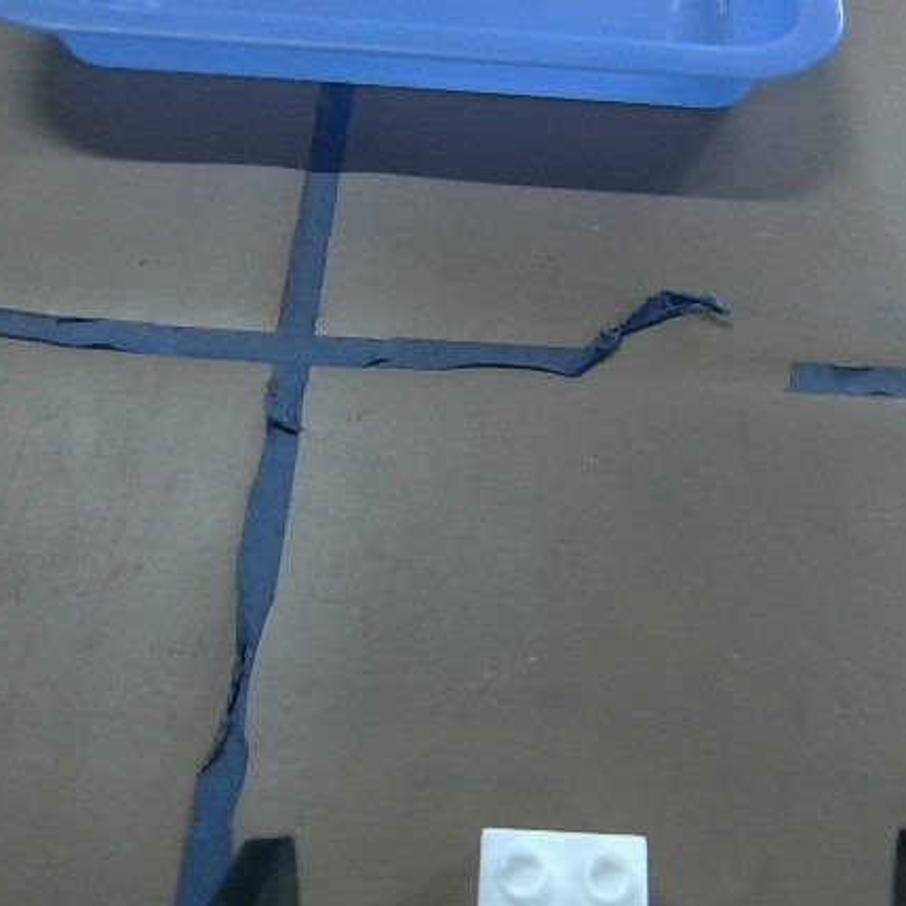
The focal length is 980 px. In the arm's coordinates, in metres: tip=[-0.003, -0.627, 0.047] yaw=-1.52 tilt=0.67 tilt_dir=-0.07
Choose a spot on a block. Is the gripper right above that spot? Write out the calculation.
Block: pixel (563, 896)
Where the gripper would land: (571, 888)
Error right in the picture ≈ -0.002 m
Error up in the picture ≈ -0.002 m
Picture right, in the arm's axes = (cos(yaw), sin(yaw)) = (cos(-1.52), sin(-1.52)) = (0.051, -0.999)
Picture up, in the arm's axes = (-sin(yaw), cos(yaw)) = (0.999, 0.051)
Move = error right × picture right + error up × picture up = -0.002 × (0.051, -0.999) + (-0.002) × (0.999, 0.051) = (-0.002, 0.002) m
Target = tip + move = (-0.003, -0.627) + (-0.002, 0.002) = (-0.005, -0.625) m
Distance to move = √((-0.002)² + 0.002²) = 0.003 m
Lined up (within 0.02 m)? 0.003 < 0.02, so yes
